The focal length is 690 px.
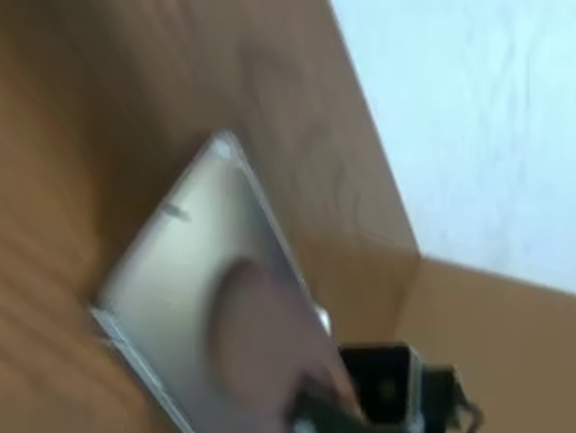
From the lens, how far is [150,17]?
37.1 centimetres

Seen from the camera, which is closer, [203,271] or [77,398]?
[203,271]

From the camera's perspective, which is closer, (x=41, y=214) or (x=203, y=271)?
(x=203, y=271)

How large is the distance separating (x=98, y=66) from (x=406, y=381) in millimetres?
212

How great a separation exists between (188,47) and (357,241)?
429mm

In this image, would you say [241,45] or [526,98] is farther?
[526,98]

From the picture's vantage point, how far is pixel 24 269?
0.327m

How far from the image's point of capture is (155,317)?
175 millimetres

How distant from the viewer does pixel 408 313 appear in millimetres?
1069

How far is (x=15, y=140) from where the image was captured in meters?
0.306

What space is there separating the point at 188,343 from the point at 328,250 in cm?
53.1

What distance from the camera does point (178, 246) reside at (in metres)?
0.185

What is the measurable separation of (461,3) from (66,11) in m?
0.311

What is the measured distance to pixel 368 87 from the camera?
2.229ft

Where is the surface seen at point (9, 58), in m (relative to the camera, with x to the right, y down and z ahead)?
(-0.118, -0.067, 0.292)

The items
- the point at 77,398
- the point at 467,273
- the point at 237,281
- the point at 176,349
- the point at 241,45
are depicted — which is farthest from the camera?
the point at 467,273

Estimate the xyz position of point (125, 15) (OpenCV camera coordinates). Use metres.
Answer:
(-0.082, -0.100, 0.352)

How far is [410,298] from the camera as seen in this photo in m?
1.077

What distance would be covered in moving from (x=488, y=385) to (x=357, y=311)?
26.5cm

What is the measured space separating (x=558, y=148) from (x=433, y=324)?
17.87 inches

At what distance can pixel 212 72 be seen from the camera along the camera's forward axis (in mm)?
437

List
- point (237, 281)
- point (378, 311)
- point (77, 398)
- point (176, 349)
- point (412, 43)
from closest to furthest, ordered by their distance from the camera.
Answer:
point (176, 349)
point (237, 281)
point (77, 398)
point (412, 43)
point (378, 311)

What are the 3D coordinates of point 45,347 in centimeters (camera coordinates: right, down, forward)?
(-12.9, 6.9, 35.4)
